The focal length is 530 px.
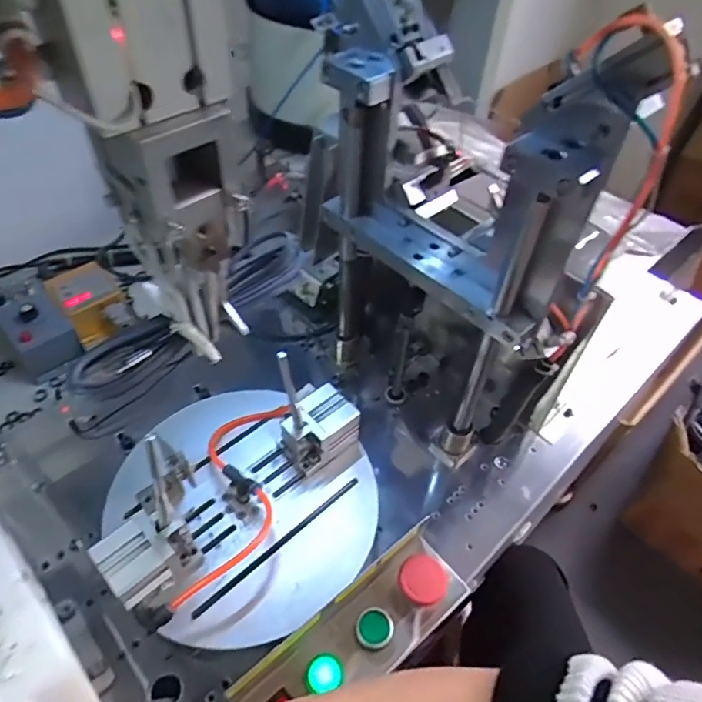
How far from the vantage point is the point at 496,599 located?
716 mm

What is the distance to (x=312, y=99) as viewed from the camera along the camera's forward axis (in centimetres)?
70.7

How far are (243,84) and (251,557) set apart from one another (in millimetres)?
708

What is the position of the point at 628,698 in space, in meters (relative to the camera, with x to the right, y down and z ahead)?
(0.124, 0.156, 0.238)

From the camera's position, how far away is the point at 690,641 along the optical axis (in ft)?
3.964

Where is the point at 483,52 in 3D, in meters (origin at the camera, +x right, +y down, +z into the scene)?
(0.201, -0.455, 0.811)

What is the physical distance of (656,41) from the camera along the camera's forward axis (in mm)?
286

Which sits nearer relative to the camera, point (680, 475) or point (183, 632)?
point (183, 632)

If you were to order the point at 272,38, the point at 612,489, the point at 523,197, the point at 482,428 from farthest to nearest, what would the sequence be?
1. the point at 612,489
2. the point at 272,38
3. the point at 482,428
4. the point at 523,197

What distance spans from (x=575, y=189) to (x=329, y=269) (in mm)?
385

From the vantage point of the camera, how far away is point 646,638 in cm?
125.4

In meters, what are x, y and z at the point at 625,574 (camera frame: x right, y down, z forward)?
(0.645, 0.526, 1.249)

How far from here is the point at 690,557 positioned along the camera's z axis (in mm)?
1126

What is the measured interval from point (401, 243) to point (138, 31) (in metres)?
0.342

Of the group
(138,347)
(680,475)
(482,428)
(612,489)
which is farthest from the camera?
(612,489)

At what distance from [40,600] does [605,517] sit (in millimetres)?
1197

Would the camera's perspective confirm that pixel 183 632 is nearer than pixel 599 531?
Yes

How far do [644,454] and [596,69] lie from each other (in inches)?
40.93

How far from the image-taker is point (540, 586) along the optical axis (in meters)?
0.687

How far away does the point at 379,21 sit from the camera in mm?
419

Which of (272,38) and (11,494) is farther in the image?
(272,38)

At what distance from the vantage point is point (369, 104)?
435 mm

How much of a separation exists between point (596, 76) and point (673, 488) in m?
0.986
